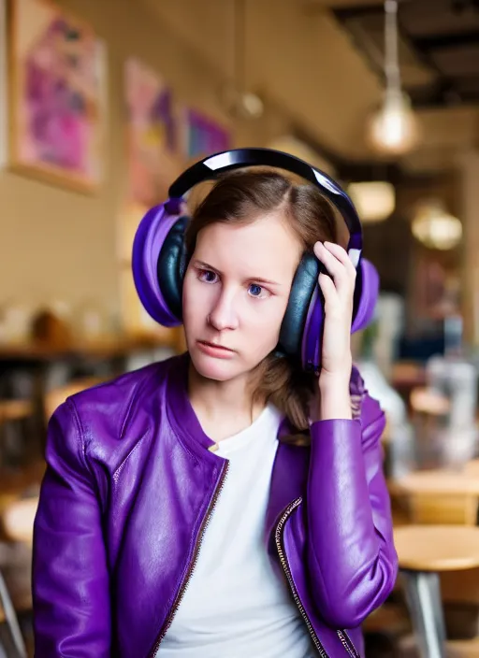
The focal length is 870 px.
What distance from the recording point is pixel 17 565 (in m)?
2.63

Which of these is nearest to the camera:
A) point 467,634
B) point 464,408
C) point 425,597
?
point 425,597

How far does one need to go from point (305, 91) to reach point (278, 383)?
400 inches

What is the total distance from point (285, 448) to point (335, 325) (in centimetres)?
19

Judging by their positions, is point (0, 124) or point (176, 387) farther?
point (0, 124)

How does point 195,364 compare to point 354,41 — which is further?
point 354,41

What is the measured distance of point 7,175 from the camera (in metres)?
5.54

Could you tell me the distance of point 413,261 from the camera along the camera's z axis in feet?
50.1

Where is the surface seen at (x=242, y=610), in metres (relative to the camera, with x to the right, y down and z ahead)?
(0.00, 0.37, 1.13)

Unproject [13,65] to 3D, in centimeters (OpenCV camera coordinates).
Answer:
(-139, -162, 538)

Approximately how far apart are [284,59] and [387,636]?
8239mm

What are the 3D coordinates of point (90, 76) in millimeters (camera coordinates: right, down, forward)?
(-1086, -1842, 6355)

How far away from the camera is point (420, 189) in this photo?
1538cm

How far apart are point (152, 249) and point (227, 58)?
8245 mm

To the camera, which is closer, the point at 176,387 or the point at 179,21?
the point at 176,387

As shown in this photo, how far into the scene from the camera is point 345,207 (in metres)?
1.15

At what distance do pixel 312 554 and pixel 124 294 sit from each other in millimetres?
6210

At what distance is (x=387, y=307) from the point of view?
499 cm

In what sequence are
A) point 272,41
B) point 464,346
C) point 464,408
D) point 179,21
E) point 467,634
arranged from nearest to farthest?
point 467,634
point 464,408
point 179,21
point 272,41
point 464,346

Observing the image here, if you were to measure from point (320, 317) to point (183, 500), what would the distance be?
0.30 m

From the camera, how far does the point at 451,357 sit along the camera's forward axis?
19.1 ft

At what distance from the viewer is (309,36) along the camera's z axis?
994 cm

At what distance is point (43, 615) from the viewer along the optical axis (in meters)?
1.12
